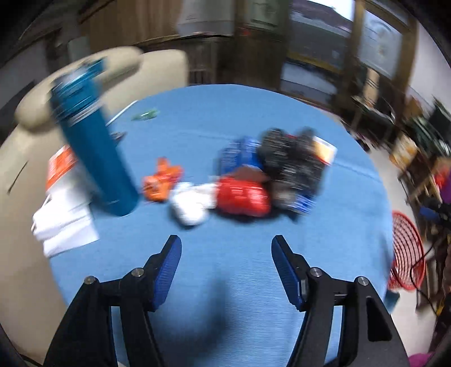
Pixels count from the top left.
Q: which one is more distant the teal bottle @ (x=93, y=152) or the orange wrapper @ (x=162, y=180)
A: the orange wrapper
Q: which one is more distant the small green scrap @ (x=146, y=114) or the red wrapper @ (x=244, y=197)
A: the small green scrap
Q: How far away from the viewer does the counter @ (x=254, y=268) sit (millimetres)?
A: 205mm
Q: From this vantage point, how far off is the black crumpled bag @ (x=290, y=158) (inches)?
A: 8.8in
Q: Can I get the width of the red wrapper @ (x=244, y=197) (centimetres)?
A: 4.8cm
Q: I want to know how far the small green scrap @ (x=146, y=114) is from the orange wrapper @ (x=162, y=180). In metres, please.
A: 0.319m
